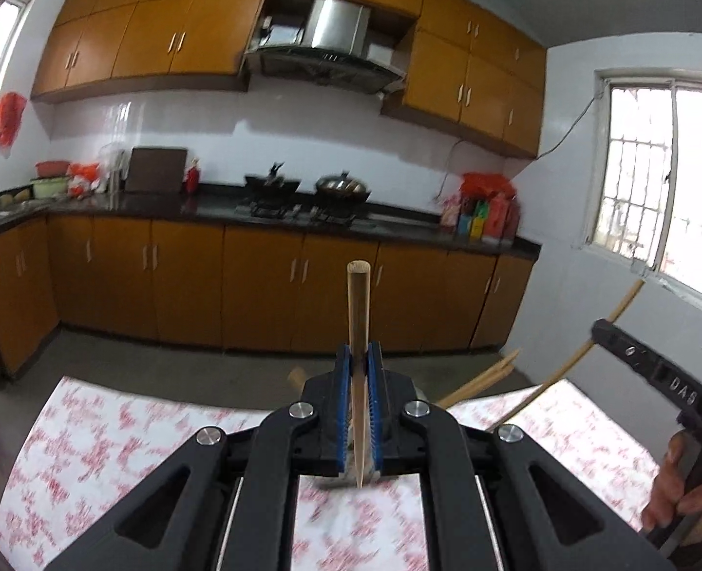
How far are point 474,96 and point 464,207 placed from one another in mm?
827

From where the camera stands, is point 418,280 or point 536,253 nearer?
point 418,280

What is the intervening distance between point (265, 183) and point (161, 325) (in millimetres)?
947

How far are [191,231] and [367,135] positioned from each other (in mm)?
1273

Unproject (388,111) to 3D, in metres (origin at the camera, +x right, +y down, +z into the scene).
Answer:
(0.234, -1.120, 1.704)

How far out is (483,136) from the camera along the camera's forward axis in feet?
5.606

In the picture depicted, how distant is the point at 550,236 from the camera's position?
67.21 inches

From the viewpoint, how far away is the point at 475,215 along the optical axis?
6.769 feet

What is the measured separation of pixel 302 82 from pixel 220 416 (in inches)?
75.44

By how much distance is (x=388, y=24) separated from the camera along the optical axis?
1.377 m

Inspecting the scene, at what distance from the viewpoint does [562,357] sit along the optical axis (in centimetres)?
154.5

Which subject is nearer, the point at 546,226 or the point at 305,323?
the point at 305,323

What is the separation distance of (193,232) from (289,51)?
1.022m

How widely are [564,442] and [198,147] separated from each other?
219.6 centimetres

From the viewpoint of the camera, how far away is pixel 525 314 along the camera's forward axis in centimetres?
190.0

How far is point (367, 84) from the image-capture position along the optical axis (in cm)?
154.4

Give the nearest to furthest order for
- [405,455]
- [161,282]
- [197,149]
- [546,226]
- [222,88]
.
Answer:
[405,455] → [161,282] → [222,88] → [197,149] → [546,226]

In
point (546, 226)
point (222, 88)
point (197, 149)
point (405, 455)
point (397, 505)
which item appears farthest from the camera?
point (546, 226)

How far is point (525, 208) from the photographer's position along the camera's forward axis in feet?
6.329

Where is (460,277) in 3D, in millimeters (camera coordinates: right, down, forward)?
(654, -47, 1713)

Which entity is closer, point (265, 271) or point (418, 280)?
point (265, 271)

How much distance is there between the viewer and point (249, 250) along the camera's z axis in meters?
1.368

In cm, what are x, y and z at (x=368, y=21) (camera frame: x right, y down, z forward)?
(9.0, -154.0, 124.9)
